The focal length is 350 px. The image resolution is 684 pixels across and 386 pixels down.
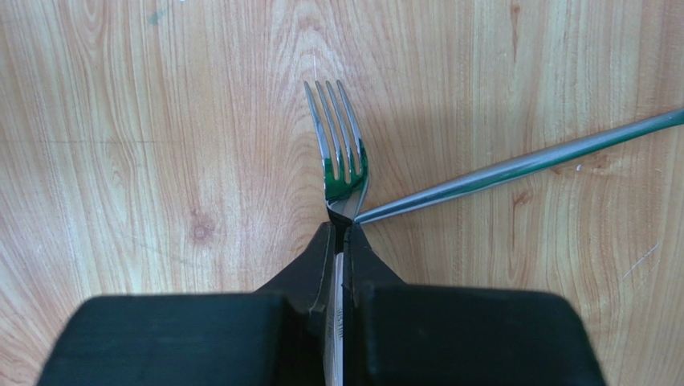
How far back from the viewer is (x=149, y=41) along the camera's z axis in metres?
0.138

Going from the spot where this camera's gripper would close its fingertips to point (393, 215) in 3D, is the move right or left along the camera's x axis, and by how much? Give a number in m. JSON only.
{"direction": "right", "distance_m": 0.025}

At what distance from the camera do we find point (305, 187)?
150 mm

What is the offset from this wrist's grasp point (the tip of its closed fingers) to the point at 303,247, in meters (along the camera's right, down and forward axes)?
(-0.015, 0.008, 0.007)

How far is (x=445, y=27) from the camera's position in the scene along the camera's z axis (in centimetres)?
13.6

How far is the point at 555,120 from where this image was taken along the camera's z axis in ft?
0.469

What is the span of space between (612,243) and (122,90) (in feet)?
0.731

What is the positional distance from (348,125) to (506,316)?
4.68 inches

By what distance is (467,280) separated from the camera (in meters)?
0.158

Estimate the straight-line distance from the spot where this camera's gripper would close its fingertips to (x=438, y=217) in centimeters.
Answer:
4.6

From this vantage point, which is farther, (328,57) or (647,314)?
(647,314)

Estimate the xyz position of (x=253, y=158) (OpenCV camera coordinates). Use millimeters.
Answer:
(-36, -14, 148)

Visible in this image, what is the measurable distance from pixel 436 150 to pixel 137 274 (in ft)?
0.481

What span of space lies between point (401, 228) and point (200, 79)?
0.106 m

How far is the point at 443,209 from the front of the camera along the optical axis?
151 millimetres

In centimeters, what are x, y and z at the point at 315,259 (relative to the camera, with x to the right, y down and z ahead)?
(-0.6, 2.0, 10.1)

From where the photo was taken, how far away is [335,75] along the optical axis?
0.461 ft

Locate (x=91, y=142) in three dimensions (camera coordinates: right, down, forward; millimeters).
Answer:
(-106, -20, 147)

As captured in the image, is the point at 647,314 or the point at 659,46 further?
the point at 647,314

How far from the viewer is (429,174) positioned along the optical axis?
0.148 meters

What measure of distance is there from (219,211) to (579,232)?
160mm

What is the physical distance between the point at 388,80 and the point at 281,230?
79 millimetres

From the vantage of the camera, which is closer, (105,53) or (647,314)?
(105,53)

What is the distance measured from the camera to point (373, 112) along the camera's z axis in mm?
143

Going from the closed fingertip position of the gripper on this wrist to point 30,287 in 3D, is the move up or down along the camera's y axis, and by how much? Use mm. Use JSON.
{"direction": "down", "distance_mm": 28}
